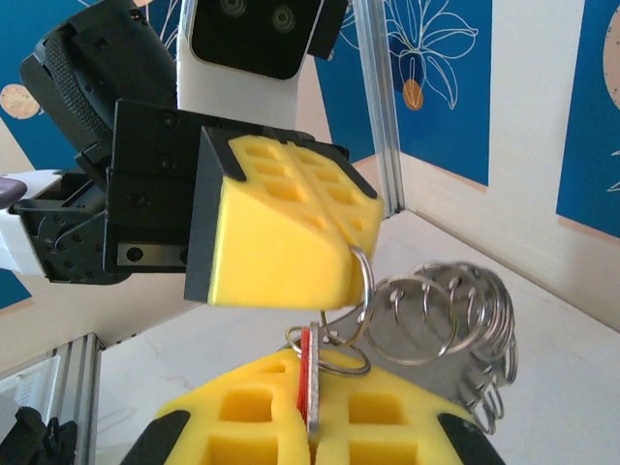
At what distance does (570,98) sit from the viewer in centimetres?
46.2

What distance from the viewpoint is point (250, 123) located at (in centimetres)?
15.3

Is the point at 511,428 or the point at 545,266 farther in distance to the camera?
the point at 545,266

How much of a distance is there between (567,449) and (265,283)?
485mm

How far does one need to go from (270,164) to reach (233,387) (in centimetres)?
6.7

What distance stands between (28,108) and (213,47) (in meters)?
0.601

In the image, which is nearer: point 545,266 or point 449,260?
point 545,266

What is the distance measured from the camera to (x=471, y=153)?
653 mm

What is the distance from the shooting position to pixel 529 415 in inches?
17.58

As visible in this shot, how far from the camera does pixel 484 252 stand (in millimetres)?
723

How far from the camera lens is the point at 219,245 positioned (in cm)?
9.7

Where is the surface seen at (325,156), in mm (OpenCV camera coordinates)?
(6, -28, 141)

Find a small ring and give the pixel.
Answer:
[334, 354]

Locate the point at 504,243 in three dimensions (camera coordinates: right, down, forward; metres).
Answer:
(0.345, 0.020, 0.665)

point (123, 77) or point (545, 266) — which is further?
point (545, 266)

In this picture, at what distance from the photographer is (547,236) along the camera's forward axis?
574mm

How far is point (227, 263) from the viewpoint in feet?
0.317

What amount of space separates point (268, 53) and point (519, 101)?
19.92 inches

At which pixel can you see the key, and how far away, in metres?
(308, 383), 0.066 metres
